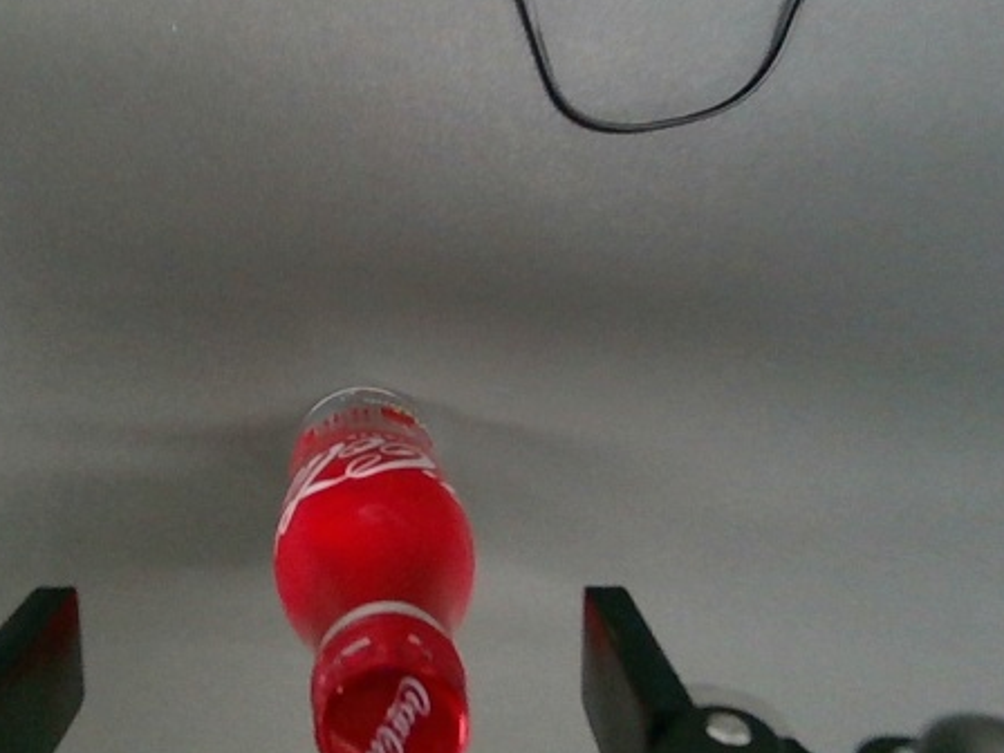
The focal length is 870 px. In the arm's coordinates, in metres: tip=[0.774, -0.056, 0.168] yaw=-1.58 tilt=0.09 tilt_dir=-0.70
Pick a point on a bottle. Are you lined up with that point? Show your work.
Bottle: at (373, 536)
Spot straight below the gripper: (323, 535)
Offset right in the picture ≈ 0.011 m
Offset up in the picture ≈ 0.000 m
Picture right, in the arm's axes = (cos(yaw), sin(yaw)) = (cos(-1.58), sin(-1.58)) = (-0.009, -1.000)
Picture up, in the arm's axes = (-sin(yaw), cos(yaw)) = (1.000, -0.009)
Move = offset right * picture right + offset up * picture up = 0.011 * (-0.009, -1.000) + 0.000 * (1.000, -0.009) = (0.000, -0.011) m
Target = tip + move = (0.774, -0.056) + (0.000, -0.011) = (0.774, -0.067) m
Length of the move = sqrt(0.000^2 + (-0.011)^2) = 0.011 m
Lined up (within 0.02 m)? 0.011 < 0.02, so yes
